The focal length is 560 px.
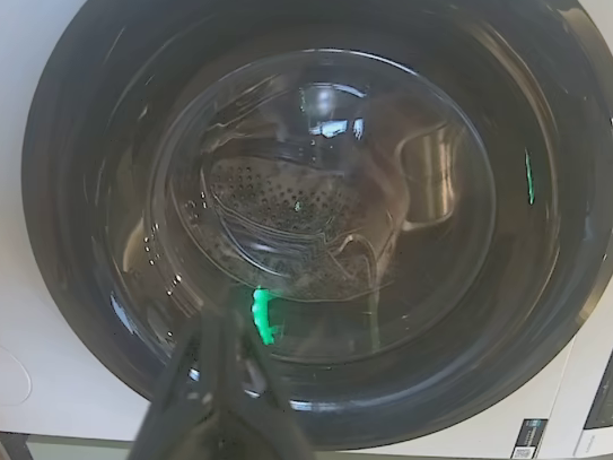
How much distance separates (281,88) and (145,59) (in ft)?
0.35

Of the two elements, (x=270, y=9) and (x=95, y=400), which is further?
(x=95, y=400)

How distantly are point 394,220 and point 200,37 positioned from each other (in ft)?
0.75

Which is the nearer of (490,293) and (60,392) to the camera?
(490,293)

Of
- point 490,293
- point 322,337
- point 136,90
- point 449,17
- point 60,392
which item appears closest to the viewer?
point 449,17

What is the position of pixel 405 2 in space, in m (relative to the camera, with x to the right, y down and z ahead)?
(0.063, -0.147, 0.376)

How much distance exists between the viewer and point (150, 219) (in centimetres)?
48.5

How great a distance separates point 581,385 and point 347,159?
1.101 ft

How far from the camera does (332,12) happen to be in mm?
388

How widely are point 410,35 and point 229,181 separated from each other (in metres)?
0.19

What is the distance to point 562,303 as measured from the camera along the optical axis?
47.6 cm

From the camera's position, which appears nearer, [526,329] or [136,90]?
[136,90]

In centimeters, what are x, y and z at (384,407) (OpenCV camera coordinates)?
(7.6, 17.5, 55.3)

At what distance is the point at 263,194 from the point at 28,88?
0.709 feet

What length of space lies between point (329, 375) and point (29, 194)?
12.83 inches

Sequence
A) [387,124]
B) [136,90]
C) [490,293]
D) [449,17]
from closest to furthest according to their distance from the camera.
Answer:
[449,17]
[136,90]
[387,124]
[490,293]

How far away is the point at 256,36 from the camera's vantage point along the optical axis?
40.3cm

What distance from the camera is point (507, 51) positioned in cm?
38.8

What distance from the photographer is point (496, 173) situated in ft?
1.51

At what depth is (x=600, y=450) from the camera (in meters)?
0.63

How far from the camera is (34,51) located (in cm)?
41.6

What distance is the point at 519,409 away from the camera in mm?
592

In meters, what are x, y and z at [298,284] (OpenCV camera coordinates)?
(-0.008, 0.053, 0.545)
